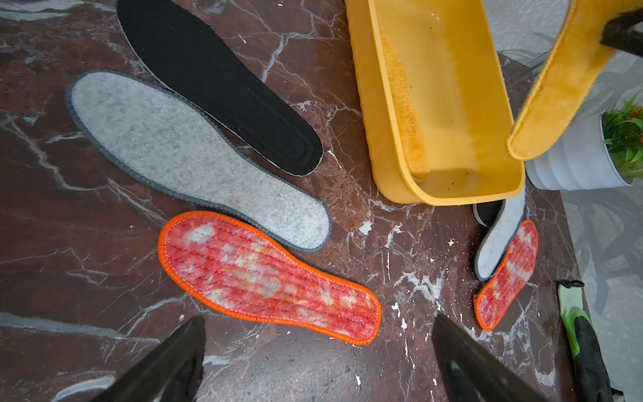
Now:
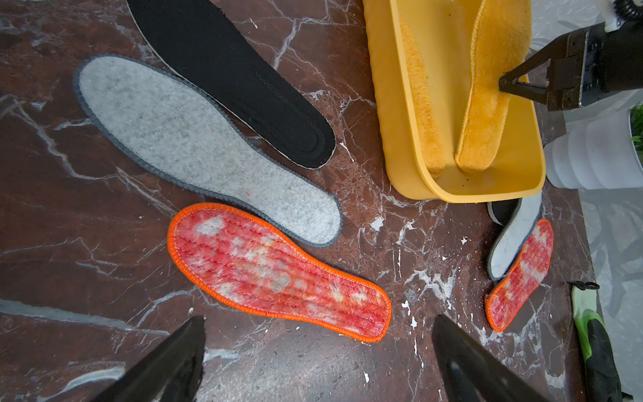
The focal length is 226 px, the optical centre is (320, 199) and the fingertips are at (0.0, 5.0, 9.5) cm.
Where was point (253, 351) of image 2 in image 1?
[245, 356]
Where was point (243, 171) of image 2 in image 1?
[233, 180]
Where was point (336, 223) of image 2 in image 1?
[325, 228]
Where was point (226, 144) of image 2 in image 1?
[216, 153]
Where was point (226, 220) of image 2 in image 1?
[216, 227]
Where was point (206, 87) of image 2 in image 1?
[196, 100]
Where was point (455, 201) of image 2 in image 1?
[439, 204]
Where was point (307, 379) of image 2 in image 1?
[298, 384]
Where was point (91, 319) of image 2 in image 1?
[81, 328]
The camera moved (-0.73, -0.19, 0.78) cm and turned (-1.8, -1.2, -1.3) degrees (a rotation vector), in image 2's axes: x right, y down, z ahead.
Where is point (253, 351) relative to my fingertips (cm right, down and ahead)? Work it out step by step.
In image 1: (245, 356)
Lens distortion: small
Without the rotation = (245, 356) rotated by (1.8, 1.2, 1.3) degrees = (248, 343)
Parallax in y = 343 - 351 = -8 px, too small to triangulate
Depth: about 20.5 cm
Right of the camera: about -6.0 cm
Down from the camera: about 12.9 cm
From the fingertips = (right, down, depth) - fingertips = (-6.0, 12.9, 20.5) - (0.0, 5.0, 9.5) = (-6.0, 7.9, 11.0) cm
Between the fingers? no
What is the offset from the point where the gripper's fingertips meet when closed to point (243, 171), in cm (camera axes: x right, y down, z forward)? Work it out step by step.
In image 1: (233, 180)
Lens distortion: small
Without the rotation = (233, 180) rotated by (1.8, 1.2, 1.3) degrees = (239, 171)
Parallax in x = 239 - 243 = -4 px, too small to triangulate
Depth: about 21.7 cm
Right of the camera: about -7.4 cm
Down from the camera: about -2.5 cm
From the fingertips = (right, down, depth) - fingertips = (-7.4, -2.5, 21.7) - (0.0, 5.0, 9.5) = (-7.4, -7.5, 12.2) cm
Between the fingers? no
